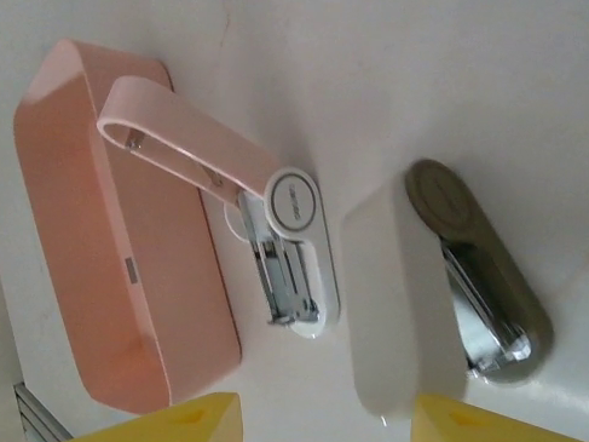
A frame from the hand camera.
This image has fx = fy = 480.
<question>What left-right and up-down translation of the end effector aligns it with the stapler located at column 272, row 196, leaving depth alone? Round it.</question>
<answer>Move the gripper 2 cm left and 1 cm up.</answer>
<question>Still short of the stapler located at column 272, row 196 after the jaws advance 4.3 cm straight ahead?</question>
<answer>Yes</answer>
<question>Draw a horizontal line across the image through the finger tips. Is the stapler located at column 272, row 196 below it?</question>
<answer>No.</answer>
